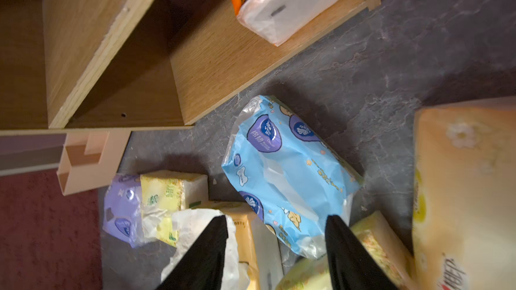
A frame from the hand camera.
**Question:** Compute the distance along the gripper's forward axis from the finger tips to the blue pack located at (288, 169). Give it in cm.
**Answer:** The blue pack located at (288, 169): 8.9 centimetres.

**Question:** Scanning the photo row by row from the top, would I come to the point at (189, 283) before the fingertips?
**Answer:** No.

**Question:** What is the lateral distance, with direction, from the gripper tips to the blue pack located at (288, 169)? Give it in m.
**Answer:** That's 0.013 metres to the right.

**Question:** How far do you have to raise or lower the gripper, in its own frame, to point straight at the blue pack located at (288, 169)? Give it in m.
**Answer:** Go 0.042 metres down.

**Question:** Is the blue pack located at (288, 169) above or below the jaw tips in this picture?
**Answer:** In the picture, the blue pack located at (288, 169) is above the jaw tips.

